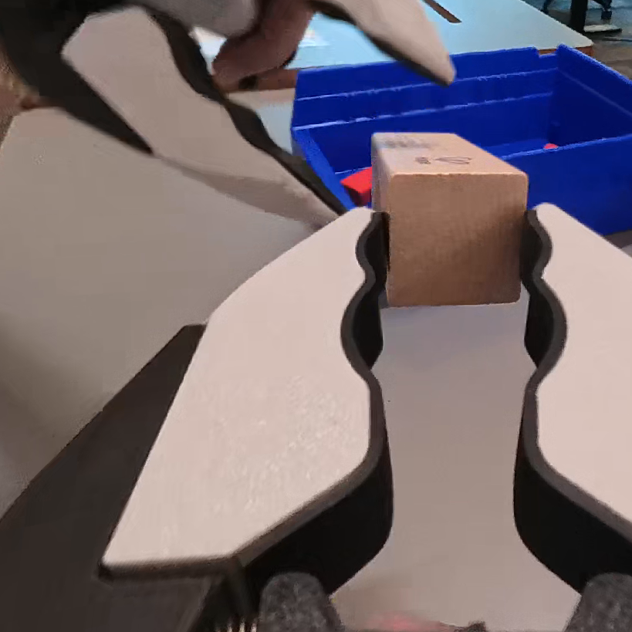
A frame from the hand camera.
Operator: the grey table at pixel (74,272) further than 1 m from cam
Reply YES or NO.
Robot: NO
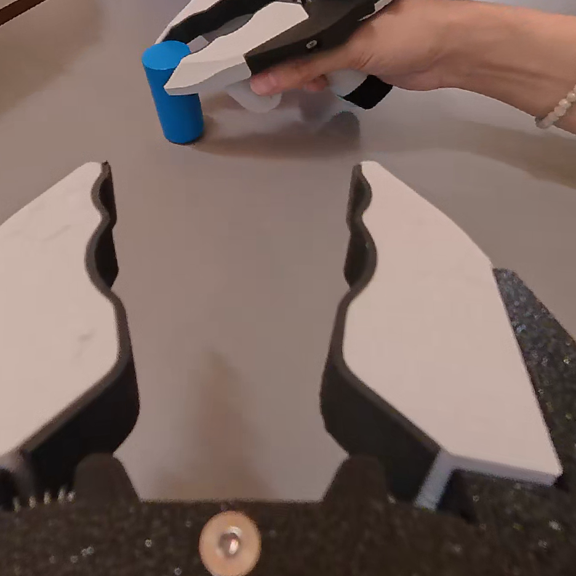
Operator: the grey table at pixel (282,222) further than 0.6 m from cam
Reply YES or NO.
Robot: NO
